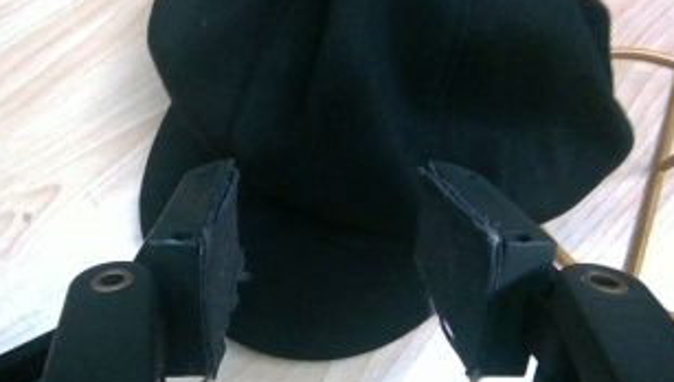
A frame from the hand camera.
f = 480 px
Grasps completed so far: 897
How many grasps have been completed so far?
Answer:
897 grasps
I'd like to know the distance between the surface at (x=343, y=178) and the brim at (x=319, y=293).
Answer:
5.6 centimetres
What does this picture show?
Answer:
A gripper with two dark, worn jaws is held over a black cap lying on a pale wood-grain surface, with a gold-coloured wire or thin rod at the right.
Tell me the distance from the camera to the surface at (x=84, y=143).
Answer:
24.9 centimetres
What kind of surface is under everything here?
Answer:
A pale wood-grain surface
Work out whether the surface at (x=214, y=183) or the surface at (x=374, y=203) is the more distant one.
Answer:
The surface at (x=374, y=203)
What's the distance between the surface at (x=214, y=183) and the surface at (x=84, y=143)?
Answer:
19.4 centimetres
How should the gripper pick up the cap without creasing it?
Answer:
Grip the brim gently
